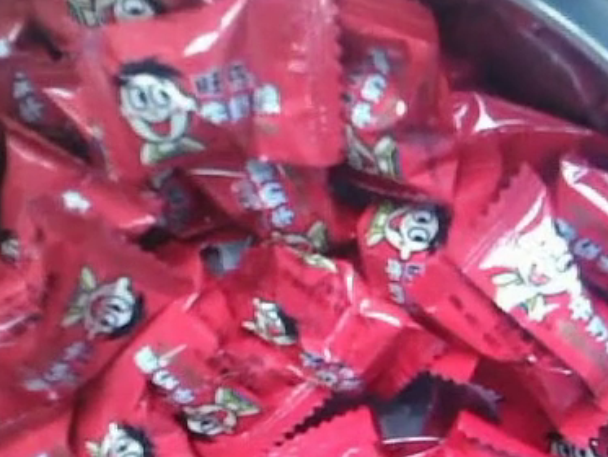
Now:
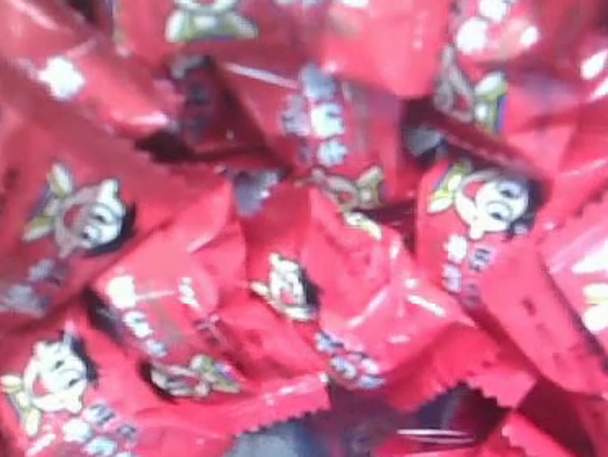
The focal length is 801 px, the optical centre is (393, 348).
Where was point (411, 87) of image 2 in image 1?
[327, 159]
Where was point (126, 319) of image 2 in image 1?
[155, 378]
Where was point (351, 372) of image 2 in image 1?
[334, 380]
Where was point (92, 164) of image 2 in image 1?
[110, 264]
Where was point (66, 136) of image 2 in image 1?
[91, 245]
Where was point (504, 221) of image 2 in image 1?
[424, 241]
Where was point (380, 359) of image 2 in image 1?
[354, 366]
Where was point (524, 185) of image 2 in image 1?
[432, 211]
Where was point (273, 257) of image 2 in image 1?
[255, 300]
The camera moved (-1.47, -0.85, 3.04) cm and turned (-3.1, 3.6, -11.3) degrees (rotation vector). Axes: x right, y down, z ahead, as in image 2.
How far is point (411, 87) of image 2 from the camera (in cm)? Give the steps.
In image 1: (327, 159)
Lens distortion: small
Without the rotation = (327, 159) rotated by (3.1, -3.6, 11.3) degrees = (319, 97)
Parallax in x = 319 − 411 = -92 px
Pixels from centre = 319 − 393 = -74 px
Depth = (focal length × move right − pixels from centre × move ahead) ÷ parallax = (801 × (-1.47) − (-74) × 3.04) ÷ (-92) = (-1177.47 − (-224.96)) ÷ (-92) = -952.51 ÷ (-92) = 10.4 cm
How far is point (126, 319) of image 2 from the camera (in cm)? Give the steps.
In image 1: (155, 378)
Lens distortion: small
Without the rotation = (155, 378) rotated by (3.1, -3.6, 11.3) degrees = (102, 282)
Parallax in y = 282 − 319 = -37 px
Pixels from centre = 282 − 348 = -66 px
Depth = (focal length × move down − pixels from centre × move ahead) ÷ parallax = (801 × (-0.85) − (-66) × 3.04) ÷ (-37) = (-680.85 − (-200.64)) ÷ (-37) = -480.21 ÷ (-37) = 13.0 cm
